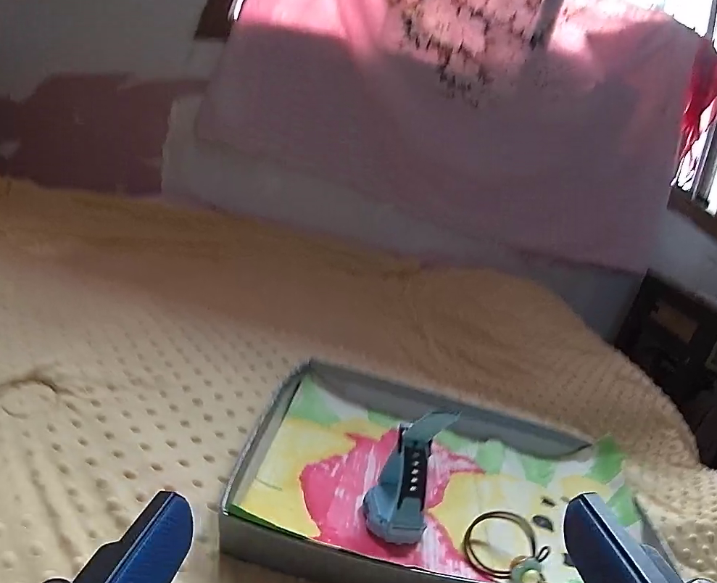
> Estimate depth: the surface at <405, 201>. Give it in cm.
115.5cm
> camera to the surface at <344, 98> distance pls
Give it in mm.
1091mm
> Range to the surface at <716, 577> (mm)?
262mm
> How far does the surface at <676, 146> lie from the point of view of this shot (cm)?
108.1cm
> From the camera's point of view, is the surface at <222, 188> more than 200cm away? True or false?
false
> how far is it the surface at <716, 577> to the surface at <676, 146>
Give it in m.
1.274m
